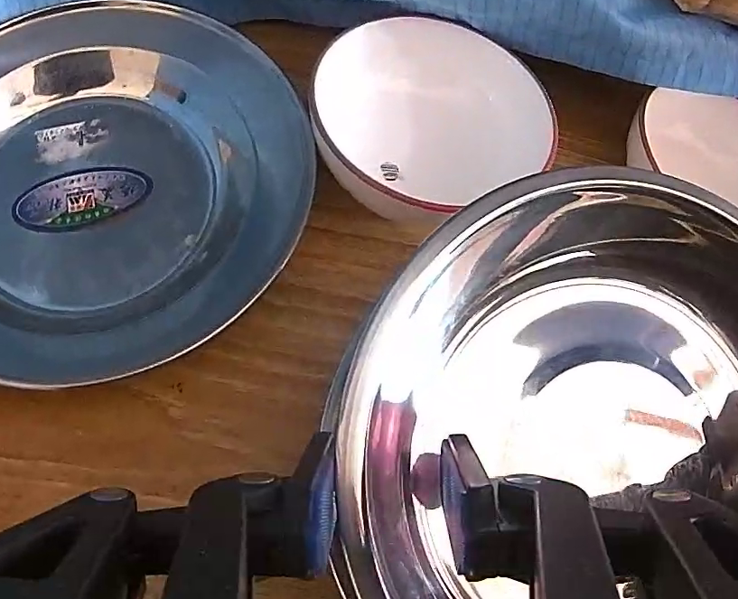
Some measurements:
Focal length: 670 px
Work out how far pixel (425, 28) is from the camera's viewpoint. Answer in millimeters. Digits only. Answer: 216
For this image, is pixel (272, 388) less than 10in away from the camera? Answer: yes
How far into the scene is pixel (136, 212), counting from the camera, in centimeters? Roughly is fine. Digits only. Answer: 21
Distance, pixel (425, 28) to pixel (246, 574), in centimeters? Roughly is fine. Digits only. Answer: 19
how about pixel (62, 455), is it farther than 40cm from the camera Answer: no
